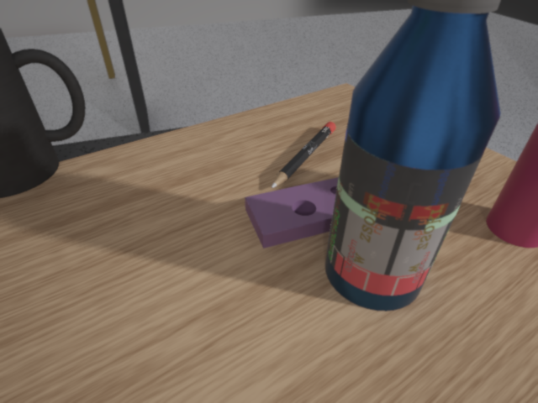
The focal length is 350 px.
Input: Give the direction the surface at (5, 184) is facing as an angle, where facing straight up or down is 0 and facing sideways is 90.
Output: 90 deg
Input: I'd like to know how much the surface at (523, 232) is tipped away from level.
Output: 90 deg
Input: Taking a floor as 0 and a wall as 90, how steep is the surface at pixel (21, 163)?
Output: 90 deg
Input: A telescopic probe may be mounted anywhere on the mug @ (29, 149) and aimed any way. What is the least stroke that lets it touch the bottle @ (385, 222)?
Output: 9 inches
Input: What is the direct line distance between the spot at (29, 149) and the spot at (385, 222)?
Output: 10 inches
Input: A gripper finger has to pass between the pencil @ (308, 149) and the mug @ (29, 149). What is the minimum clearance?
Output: 7 inches
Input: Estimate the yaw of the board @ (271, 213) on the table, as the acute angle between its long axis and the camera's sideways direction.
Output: 19 deg
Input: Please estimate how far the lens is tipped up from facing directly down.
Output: 50 deg
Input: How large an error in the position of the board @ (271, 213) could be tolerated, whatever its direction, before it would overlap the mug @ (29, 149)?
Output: 6 inches
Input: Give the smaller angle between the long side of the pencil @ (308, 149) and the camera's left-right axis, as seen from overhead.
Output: 60 deg
